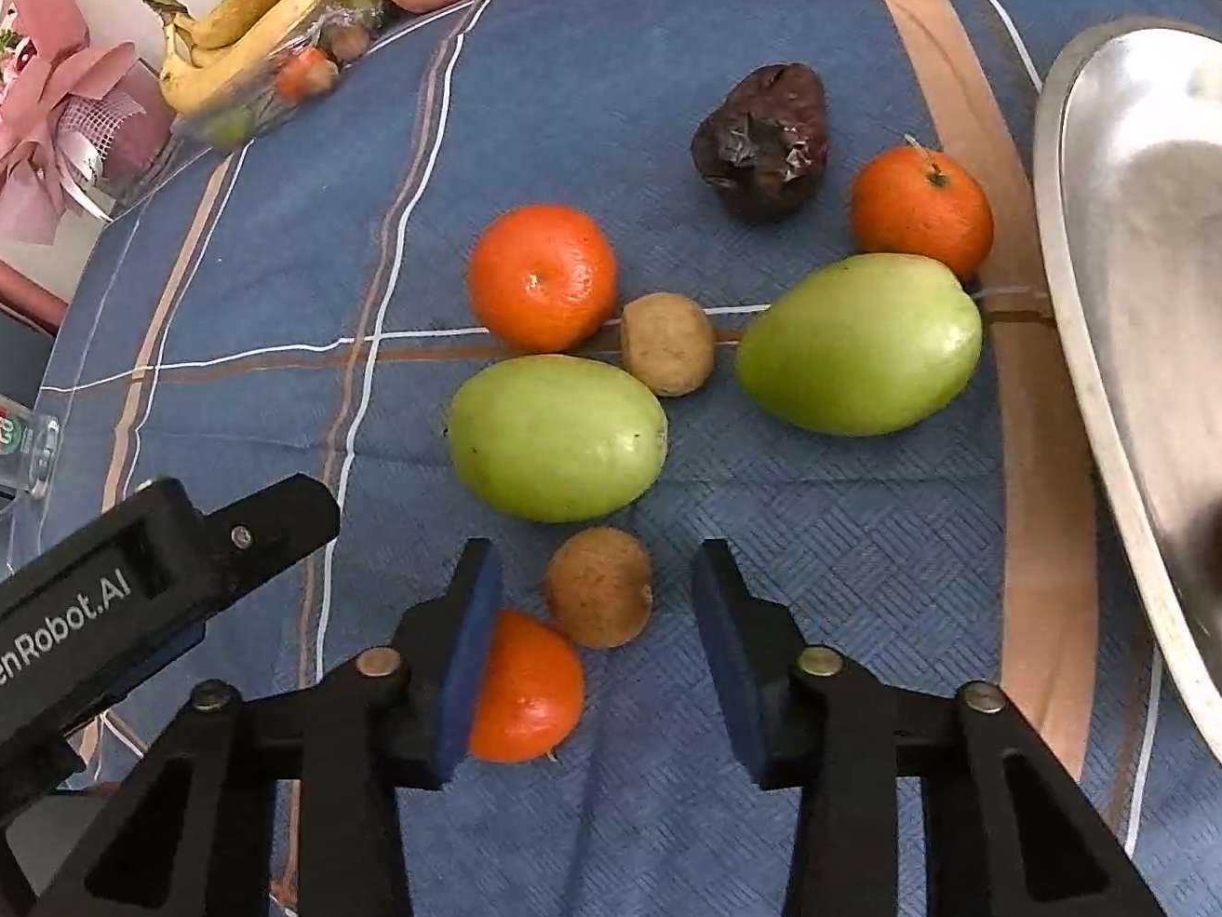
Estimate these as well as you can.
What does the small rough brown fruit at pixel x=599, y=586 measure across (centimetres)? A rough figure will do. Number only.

2

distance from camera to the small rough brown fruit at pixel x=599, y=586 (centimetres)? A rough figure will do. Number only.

11

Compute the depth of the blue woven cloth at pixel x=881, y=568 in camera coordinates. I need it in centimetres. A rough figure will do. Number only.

11

